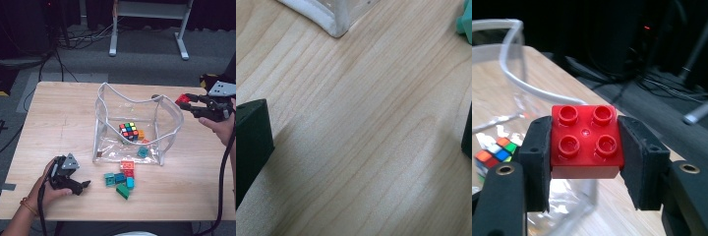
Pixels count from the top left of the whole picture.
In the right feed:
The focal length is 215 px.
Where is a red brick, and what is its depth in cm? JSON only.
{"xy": [585, 143], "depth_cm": 9.5}
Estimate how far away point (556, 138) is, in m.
0.097
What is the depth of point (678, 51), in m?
2.039
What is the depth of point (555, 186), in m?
0.343
